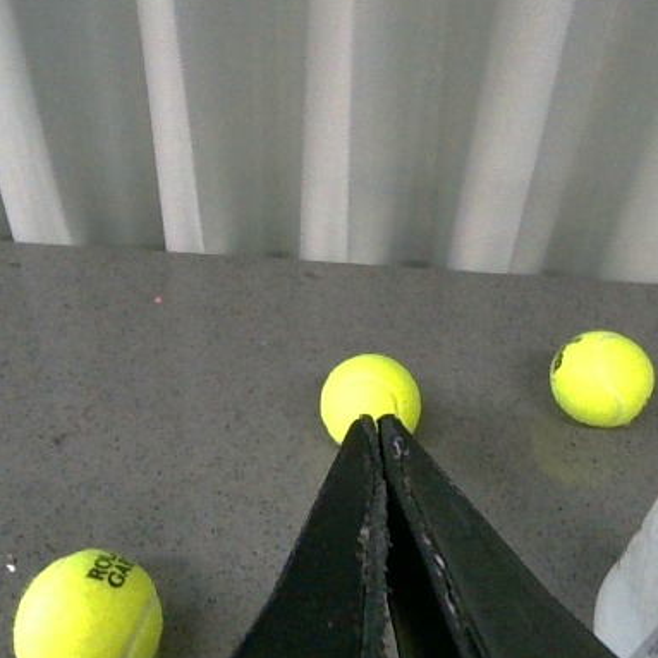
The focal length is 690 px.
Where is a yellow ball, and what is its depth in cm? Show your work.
Location: (88, 624)
Endpoints: (14, 626), (162, 626)
Span in pixels = 162 - 14 = 148 px
Real span ≈ 6.5 cm
Depth = focal length · real span / span in pixels = 690 · 6.5 / 148 = 30.3 cm
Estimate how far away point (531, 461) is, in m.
0.47
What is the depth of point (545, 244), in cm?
65.5
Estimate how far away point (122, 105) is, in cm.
61.7
